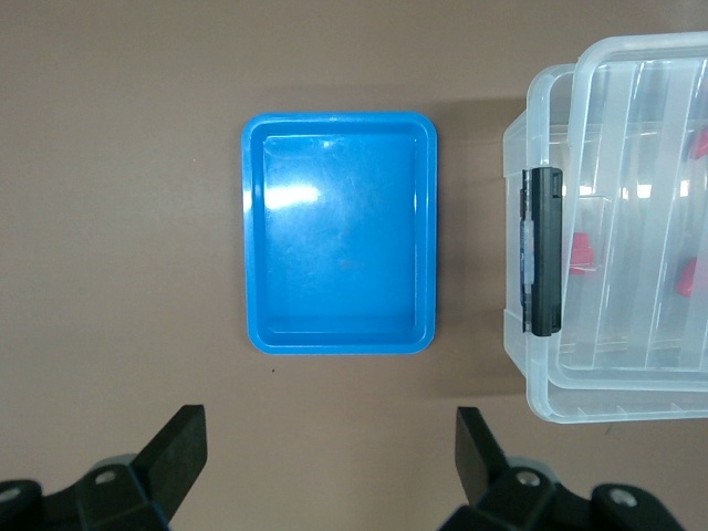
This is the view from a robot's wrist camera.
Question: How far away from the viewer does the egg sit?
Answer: no egg in view

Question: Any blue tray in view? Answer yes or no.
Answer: yes

